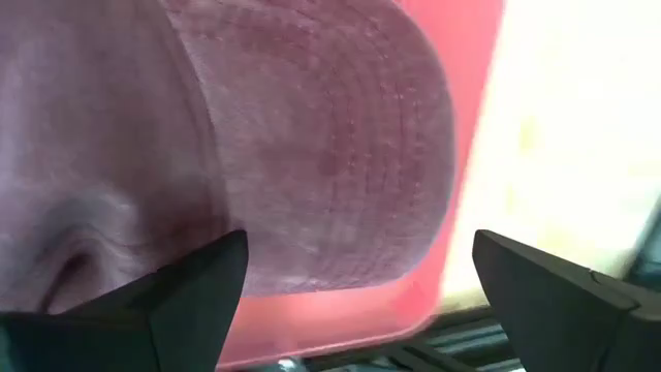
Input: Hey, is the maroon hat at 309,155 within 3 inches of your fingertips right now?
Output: Yes
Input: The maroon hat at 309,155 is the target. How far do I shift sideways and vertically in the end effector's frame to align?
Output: Left: 0.7 inches and up: 1.1 inches
